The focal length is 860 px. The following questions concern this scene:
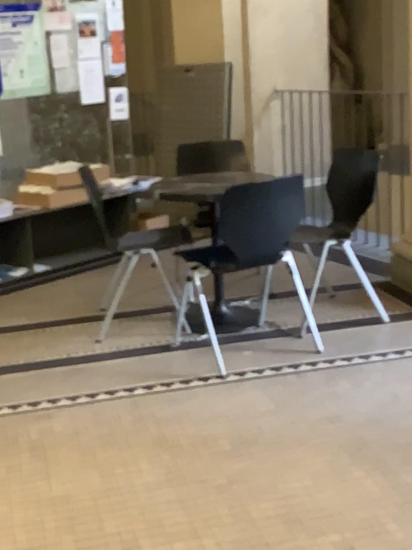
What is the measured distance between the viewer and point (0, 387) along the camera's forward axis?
12.2 ft

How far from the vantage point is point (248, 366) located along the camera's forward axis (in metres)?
3.84

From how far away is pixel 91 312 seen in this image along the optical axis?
15.6 feet

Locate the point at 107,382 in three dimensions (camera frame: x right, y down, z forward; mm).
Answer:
(-419, 460, 3698)

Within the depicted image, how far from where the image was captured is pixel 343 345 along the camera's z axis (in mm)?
4042

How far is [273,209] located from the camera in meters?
4.35

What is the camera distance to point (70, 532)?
259 centimetres

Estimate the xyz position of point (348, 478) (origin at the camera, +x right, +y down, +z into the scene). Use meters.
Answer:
(0.45, 0.65, 2.86)

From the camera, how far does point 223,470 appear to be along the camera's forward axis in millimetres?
2943

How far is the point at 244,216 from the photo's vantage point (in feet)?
14.2

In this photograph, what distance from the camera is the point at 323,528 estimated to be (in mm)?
2580
